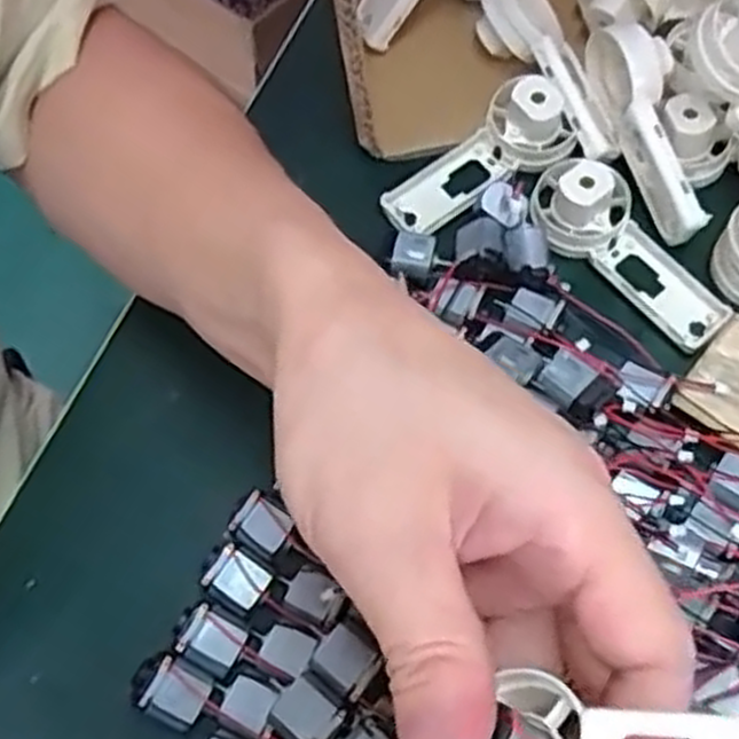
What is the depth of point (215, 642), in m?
0.291
